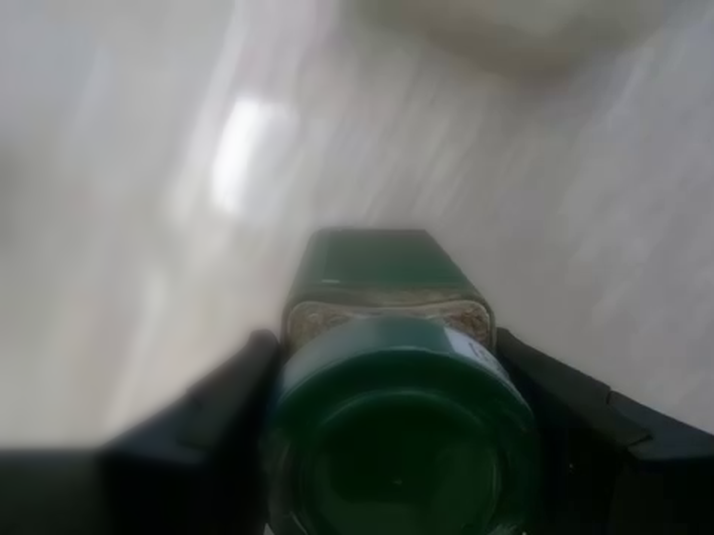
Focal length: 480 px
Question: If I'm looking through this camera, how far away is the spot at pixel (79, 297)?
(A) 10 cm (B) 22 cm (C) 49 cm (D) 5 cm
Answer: (B)

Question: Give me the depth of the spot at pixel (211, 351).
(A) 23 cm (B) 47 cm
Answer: (A)

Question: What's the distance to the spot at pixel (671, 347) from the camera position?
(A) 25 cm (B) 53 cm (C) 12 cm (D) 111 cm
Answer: (A)

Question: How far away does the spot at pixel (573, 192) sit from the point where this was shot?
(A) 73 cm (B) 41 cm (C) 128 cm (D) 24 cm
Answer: (D)

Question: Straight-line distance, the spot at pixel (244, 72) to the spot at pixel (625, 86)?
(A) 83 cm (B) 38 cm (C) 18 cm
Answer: (C)

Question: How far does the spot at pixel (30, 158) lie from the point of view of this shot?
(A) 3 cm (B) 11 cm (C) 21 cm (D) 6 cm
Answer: (C)

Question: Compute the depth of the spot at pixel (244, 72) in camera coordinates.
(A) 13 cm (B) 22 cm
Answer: (B)

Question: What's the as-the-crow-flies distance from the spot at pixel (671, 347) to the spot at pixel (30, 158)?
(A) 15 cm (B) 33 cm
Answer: (B)

